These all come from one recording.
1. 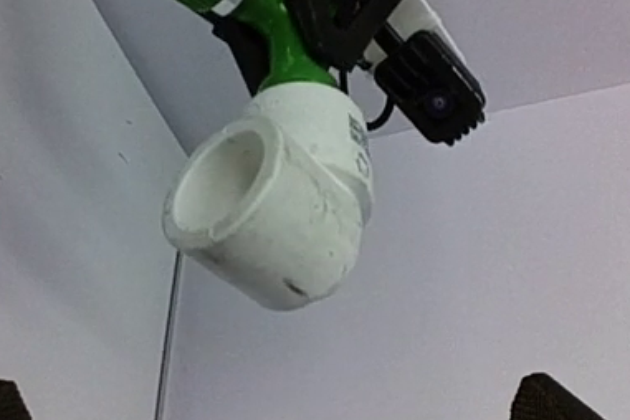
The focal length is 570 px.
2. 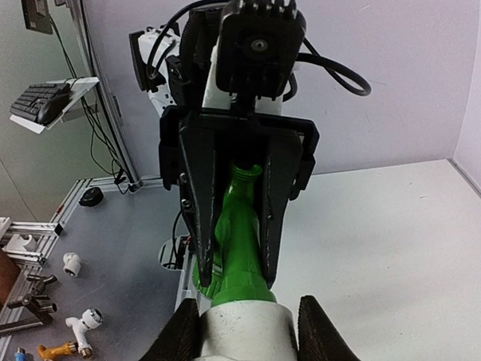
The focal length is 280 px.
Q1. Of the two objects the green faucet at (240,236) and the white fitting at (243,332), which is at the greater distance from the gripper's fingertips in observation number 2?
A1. green faucet

